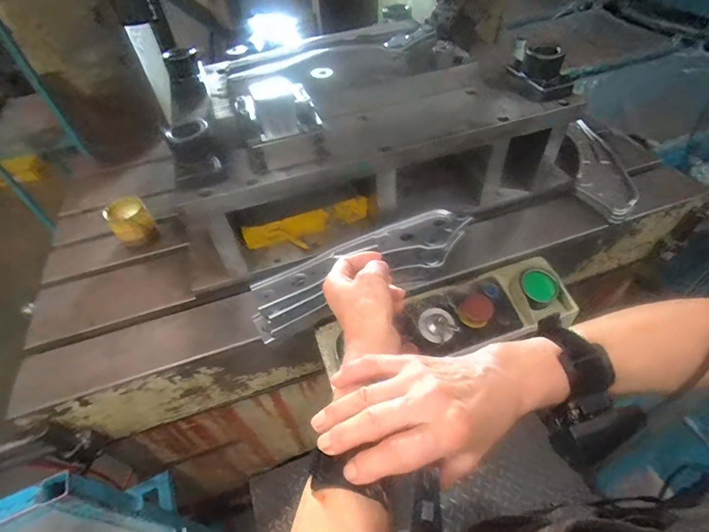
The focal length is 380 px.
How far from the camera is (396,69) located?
0.777 metres

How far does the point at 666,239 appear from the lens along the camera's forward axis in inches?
37.29

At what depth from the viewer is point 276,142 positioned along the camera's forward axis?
0.626 meters

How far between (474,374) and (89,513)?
756mm

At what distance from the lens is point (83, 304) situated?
30.92 inches

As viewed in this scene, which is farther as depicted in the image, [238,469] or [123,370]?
[238,469]

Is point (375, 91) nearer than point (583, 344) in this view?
No

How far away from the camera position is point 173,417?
2.669 ft

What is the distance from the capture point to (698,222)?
2.986 feet

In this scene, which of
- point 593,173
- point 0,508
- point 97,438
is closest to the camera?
point 0,508

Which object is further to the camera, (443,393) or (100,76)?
(100,76)

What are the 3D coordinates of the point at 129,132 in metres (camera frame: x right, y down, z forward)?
(-0.675, -0.401, 1.156)

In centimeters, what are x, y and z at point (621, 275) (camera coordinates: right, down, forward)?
(83.7, 2.8, 120.7)

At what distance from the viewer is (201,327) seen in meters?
0.710

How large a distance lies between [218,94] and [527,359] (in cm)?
74.5

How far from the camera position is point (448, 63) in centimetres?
75.2

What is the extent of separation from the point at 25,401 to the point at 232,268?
1.313 ft

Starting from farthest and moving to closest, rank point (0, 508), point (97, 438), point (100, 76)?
point (100, 76)
point (97, 438)
point (0, 508)

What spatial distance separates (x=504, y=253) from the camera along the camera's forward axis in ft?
3.140

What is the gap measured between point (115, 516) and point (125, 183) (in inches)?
32.43

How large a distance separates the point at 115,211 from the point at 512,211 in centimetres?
89.6

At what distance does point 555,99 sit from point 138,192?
1.072 metres

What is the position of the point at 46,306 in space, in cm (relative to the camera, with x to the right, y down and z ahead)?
(-62.4, 8.2, 77.9)
